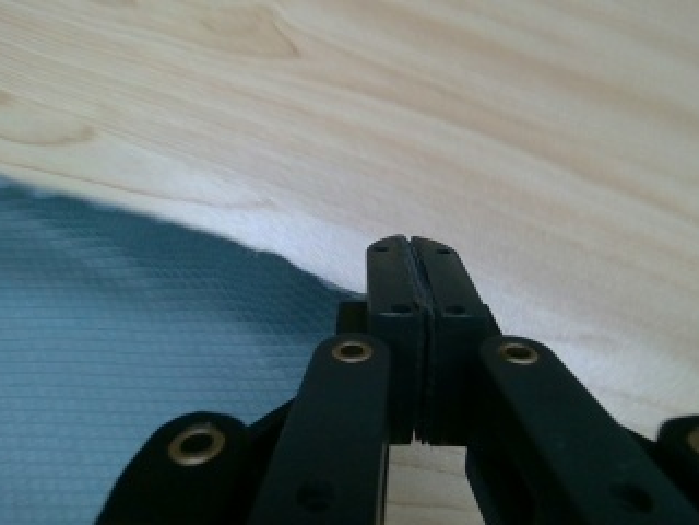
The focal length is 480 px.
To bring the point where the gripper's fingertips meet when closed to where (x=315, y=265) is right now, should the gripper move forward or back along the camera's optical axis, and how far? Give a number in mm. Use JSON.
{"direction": "forward", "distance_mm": 33}

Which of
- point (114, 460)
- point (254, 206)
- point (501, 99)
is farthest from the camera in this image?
point (501, 99)

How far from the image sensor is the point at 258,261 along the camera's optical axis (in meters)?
0.145

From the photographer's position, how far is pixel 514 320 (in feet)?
0.461

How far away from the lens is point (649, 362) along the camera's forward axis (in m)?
0.137

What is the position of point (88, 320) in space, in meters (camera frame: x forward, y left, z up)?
(0.136, 0.073, -0.016)

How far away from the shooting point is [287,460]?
5.2 cm

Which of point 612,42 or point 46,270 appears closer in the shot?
point 46,270

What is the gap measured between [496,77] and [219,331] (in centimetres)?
13.6

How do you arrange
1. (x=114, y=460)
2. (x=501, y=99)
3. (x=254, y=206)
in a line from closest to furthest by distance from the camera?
(x=114, y=460) < (x=254, y=206) < (x=501, y=99)

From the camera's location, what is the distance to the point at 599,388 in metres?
0.134

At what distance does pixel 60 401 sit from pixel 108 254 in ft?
0.139

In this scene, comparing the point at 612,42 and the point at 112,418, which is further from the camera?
the point at 612,42

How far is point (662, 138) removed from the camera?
0.170 metres

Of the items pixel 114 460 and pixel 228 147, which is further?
pixel 228 147

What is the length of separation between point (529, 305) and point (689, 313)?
52 mm

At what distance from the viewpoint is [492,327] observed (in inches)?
3.14

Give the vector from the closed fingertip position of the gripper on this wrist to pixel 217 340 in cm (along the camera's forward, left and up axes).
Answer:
(2.3, 5.0, -1.5)

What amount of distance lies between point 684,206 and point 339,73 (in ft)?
0.430

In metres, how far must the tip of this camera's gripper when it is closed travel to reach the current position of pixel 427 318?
0.031

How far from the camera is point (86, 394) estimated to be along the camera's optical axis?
0.128 metres

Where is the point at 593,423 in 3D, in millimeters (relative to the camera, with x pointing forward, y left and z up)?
(56, -30, -19)

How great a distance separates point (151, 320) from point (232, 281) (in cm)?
2.5

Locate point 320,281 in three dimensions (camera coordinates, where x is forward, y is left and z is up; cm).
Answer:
(14.3, 0.9, -0.6)

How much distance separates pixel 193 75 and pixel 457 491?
0.159 metres

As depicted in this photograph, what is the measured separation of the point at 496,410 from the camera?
65mm

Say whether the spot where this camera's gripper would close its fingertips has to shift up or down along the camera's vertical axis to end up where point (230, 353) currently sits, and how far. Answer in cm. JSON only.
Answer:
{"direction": "down", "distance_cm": 1.9}
